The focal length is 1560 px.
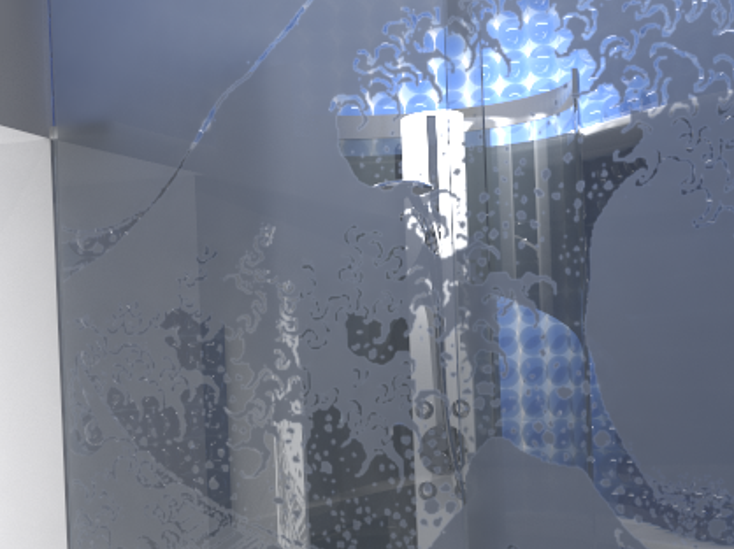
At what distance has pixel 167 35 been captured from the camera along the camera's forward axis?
12.5 ft

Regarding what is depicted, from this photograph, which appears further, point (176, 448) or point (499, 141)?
point (176, 448)

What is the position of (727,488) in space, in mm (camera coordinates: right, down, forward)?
(769, 459, 3363)

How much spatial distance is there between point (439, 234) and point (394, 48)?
445 millimetres

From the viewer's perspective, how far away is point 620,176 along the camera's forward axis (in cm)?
346

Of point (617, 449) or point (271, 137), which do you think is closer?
point (617, 449)

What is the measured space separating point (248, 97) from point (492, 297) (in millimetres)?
772

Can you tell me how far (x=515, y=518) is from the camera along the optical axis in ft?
11.5

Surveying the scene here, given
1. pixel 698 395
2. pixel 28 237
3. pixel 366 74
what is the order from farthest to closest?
pixel 28 237
pixel 366 74
pixel 698 395

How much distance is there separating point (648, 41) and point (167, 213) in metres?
1.20

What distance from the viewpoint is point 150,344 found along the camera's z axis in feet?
12.5

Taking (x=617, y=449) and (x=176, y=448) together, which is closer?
(x=617, y=449)

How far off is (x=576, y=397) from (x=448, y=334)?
33 centimetres

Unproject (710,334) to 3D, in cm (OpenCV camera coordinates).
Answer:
(73, 13, 339)

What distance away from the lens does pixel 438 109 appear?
3.61 metres

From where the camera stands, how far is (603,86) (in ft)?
11.4

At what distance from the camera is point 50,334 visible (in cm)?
392

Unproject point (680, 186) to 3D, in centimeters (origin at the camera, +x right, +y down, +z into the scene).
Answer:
(67, -19, 342)

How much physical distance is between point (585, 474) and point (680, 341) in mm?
356

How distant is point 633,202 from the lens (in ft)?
11.3

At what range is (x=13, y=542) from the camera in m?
3.92

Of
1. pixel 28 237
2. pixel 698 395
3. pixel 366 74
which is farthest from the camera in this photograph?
pixel 28 237

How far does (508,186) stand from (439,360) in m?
0.42
